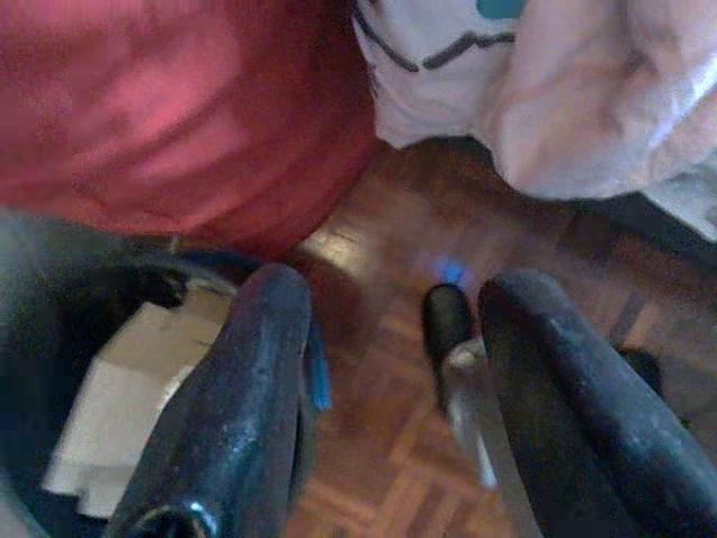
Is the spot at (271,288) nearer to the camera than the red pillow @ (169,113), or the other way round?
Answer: The spot at (271,288).
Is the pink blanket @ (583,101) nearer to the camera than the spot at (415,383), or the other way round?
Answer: The pink blanket @ (583,101).
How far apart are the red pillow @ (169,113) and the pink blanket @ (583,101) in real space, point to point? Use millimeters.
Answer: 238 millimeters.
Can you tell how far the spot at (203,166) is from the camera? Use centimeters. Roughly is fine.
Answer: 31 centimeters.
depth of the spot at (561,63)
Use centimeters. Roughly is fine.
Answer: 27 centimeters.
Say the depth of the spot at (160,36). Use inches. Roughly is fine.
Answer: 9 inches.
